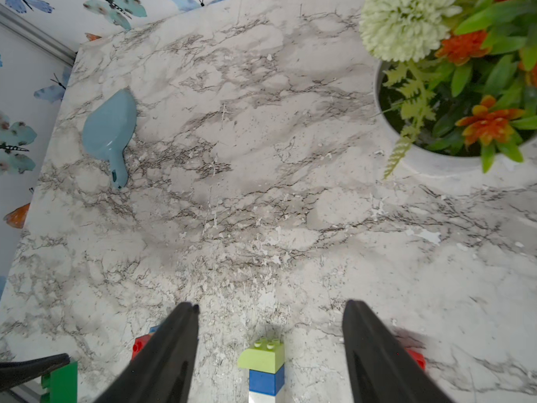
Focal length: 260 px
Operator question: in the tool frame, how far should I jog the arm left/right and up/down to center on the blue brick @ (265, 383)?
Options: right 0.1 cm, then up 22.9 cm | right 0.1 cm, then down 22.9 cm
right 0.1 cm, then down 22.9 cm
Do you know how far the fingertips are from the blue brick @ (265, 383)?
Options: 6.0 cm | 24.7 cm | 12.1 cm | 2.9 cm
24.7 cm
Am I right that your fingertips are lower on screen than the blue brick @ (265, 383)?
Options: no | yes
no
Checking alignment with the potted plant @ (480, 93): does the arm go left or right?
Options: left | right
right
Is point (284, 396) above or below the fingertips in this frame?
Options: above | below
below
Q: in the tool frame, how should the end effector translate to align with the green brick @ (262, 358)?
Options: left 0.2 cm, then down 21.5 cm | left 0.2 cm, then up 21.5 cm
left 0.2 cm, then down 21.5 cm
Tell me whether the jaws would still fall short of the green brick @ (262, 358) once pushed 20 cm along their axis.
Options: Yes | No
No
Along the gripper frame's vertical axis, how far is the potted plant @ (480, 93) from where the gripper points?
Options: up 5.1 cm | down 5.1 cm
up 5.1 cm
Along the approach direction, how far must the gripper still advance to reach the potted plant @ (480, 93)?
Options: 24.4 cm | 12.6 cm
12.6 cm
